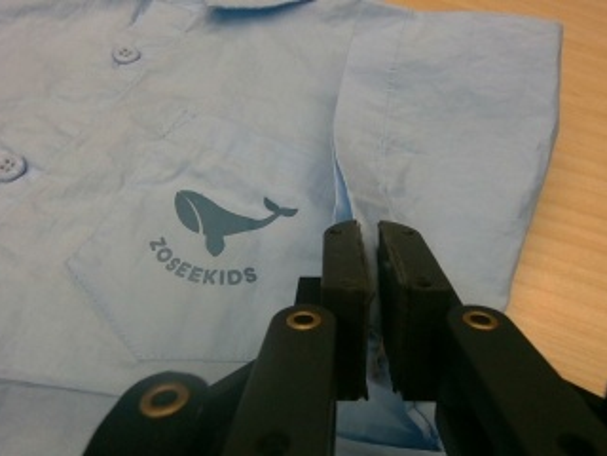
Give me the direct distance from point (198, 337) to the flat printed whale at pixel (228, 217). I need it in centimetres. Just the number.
4.4

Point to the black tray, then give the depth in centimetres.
black tray not found

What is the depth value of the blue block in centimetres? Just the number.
not in this picture

